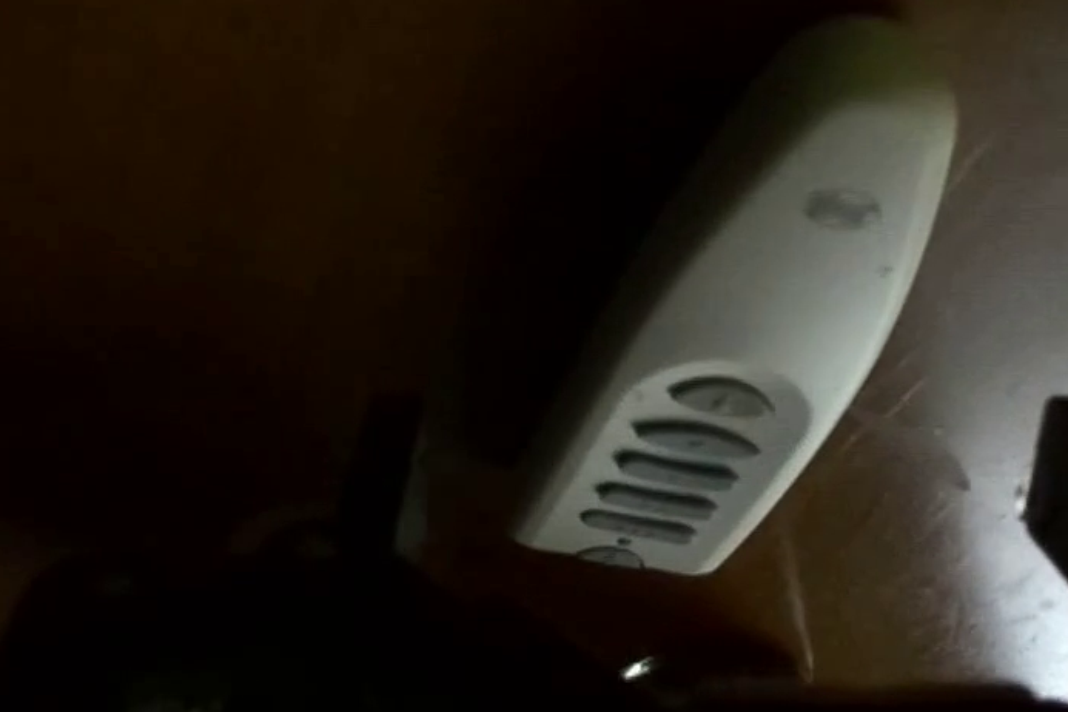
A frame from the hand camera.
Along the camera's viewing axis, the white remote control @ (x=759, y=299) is 20.3 centimeters out.
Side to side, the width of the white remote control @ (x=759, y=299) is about 5.0 centimeters.
